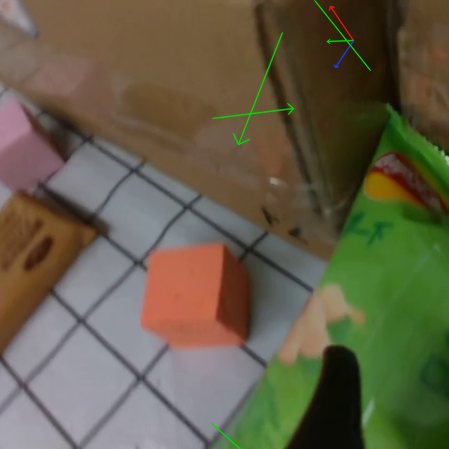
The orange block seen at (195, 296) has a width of 4.9 centimeters.
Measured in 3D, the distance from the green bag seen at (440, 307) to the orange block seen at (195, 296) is 11.2 centimeters.
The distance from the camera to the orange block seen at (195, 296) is 24.2 centimeters.
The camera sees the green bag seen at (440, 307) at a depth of 16.7 centimeters.
